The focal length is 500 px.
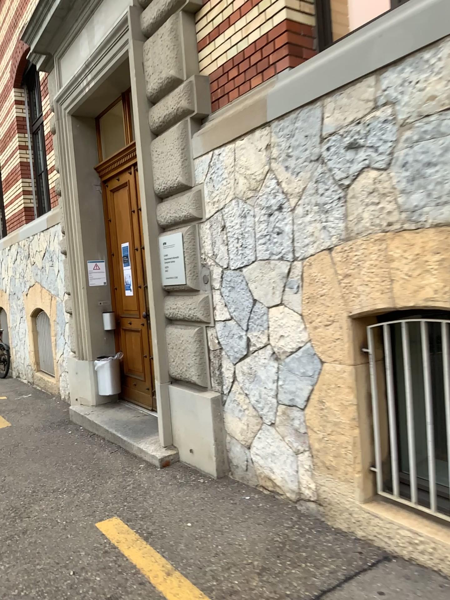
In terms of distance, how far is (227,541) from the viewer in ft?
9.07

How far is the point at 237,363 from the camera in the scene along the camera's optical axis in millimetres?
3486

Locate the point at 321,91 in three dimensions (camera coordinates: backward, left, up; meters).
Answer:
(-2.63, -0.51, 1.06)

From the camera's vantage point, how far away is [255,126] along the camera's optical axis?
10.2 feet

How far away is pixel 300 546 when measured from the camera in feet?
8.61

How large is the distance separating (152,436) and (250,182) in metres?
2.59

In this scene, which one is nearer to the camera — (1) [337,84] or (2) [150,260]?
(1) [337,84]

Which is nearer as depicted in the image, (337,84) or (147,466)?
(337,84)

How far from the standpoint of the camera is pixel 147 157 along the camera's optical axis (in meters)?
3.96

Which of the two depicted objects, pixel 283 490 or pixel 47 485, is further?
pixel 47 485

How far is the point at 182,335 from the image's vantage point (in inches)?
157

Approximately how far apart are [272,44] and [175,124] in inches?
40.1

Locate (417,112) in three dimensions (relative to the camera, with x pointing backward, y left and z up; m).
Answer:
(-2.16, -0.84, 0.78)

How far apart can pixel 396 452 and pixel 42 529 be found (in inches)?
87.9

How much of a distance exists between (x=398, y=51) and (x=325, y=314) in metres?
1.31

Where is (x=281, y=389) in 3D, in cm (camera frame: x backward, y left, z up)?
(-310, -36, -59)

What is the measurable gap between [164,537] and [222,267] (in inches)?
69.0

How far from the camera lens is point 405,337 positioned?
311cm

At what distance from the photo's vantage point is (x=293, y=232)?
9.53 feet

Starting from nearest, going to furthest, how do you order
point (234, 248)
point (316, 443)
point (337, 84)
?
1. point (337, 84)
2. point (316, 443)
3. point (234, 248)

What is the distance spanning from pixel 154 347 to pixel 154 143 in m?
1.67

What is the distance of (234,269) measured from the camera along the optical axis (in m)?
3.42

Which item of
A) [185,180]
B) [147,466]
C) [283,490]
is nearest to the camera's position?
[283,490]
